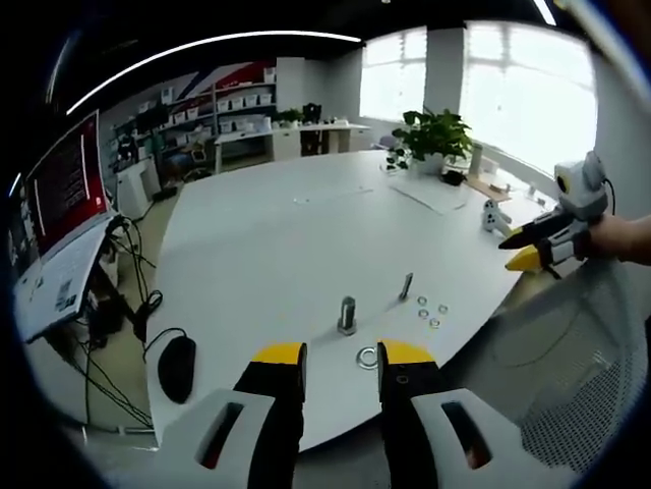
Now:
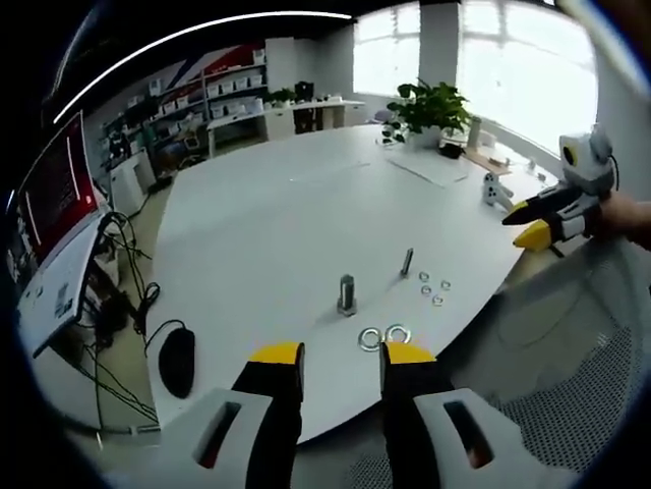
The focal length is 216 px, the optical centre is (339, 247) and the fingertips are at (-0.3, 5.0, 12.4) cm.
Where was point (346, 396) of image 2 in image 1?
[345, 409]
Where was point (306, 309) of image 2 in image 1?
[307, 324]
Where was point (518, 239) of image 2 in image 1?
[510, 264]
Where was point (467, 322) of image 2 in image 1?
[463, 343]
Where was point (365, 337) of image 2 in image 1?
[364, 356]
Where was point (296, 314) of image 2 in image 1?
[298, 330]
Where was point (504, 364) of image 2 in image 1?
[498, 382]
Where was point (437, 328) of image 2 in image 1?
[434, 348]
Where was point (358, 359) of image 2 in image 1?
[357, 376]
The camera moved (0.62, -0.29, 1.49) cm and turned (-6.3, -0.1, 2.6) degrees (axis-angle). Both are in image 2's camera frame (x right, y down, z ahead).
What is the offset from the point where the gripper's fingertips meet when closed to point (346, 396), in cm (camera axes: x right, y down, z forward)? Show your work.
Same point in image 1: (345, 409)
Lens distortion: too large to triangulate
Estimated depth ~ 21.8 cm
Right of the camera ~ 0.8 cm
Down from the camera ~ 18.2 cm
Offset = (right, down, depth) - fingertips = (0.8, 18.2, 21.8) - (-0.3, 5.0, 12.4) = (1.1, 13.2, 9.4) cm
If I closed now, would that point be between the fingertips? no
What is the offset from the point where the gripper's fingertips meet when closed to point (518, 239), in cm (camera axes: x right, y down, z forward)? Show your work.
Same point in image 1: (510, 264)
Lens distortion: too large to triangulate
Estimated depth ~ 18.6 cm
Right of the camera ~ 20.7 cm
Down from the camera ~ -0.9 cm
Offset = (right, down, depth) - fingertips = (20.7, -0.9, 18.6) - (-0.3, 5.0, 12.4) = (21.0, -5.9, 6.2) cm
If I closed now, would that point be between the fingertips? no
